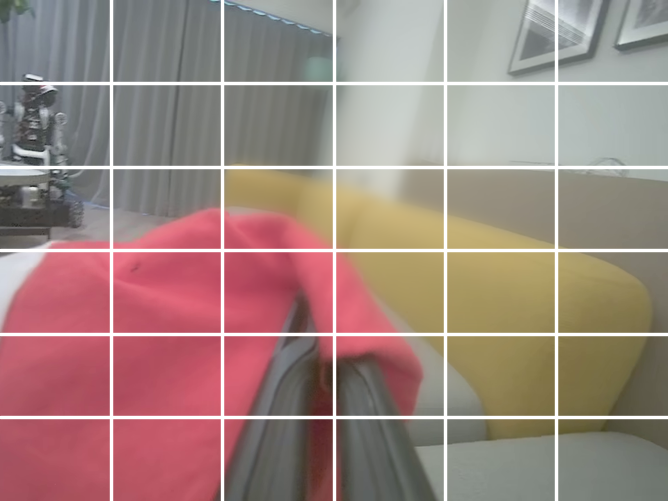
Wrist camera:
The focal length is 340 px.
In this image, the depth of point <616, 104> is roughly 1.16 m.
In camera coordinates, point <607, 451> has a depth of 0.60 m.
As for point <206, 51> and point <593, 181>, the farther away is point <206, 51>.
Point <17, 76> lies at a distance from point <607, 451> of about 3.87 m.
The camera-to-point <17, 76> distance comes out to 2.41 m.
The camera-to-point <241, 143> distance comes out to 3.18 m.
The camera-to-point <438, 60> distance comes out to 1.80 m.
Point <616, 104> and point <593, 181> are 0.45 m apart.
